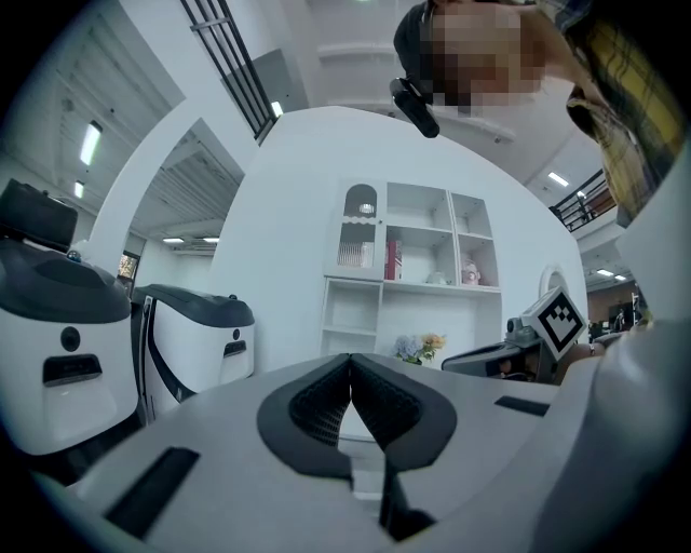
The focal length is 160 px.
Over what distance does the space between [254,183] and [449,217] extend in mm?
1716

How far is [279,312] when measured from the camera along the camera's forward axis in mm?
1039

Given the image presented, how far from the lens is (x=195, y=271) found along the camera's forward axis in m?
3.432

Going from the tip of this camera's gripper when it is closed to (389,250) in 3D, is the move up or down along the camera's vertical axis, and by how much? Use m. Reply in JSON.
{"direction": "up", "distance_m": 0.196}

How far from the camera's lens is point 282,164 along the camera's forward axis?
1382mm

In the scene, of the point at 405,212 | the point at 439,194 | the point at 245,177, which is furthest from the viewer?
the point at 245,177

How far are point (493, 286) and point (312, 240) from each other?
1.198m

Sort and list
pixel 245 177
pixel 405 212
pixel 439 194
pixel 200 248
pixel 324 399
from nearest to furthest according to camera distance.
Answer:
pixel 324 399 < pixel 439 194 < pixel 405 212 < pixel 245 177 < pixel 200 248

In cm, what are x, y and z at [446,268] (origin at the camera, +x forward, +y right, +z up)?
(86.0, 58.2, 4.1)

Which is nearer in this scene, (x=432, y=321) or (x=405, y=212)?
(x=432, y=321)

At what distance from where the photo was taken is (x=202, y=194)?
1.998 meters

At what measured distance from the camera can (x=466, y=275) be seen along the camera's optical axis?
2.861 feet

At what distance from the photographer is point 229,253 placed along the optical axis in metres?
1.200

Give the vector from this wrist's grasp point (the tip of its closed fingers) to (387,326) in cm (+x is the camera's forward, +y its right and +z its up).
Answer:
(84.7, 24.2, -26.1)

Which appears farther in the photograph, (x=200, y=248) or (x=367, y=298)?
(x=200, y=248)

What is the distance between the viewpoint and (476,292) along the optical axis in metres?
0.750

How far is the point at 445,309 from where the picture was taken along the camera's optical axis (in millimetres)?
944

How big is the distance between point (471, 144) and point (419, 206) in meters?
1.499

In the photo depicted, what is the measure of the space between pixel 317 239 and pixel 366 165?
0.807 m

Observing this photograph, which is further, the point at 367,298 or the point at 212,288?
the point at 212,288

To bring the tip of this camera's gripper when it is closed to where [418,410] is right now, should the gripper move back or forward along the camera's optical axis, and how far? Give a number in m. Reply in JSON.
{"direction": "back", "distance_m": 0.065}

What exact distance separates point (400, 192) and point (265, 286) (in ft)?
3.727

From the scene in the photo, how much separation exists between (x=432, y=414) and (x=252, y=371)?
1.033m

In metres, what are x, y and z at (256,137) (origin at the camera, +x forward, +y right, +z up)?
(1.539, -1.138, 1.751)

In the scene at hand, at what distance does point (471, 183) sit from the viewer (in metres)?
1.147

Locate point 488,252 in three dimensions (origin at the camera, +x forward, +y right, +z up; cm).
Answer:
(80.6, 86.9, 14.3)

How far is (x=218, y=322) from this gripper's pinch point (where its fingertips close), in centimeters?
71.3
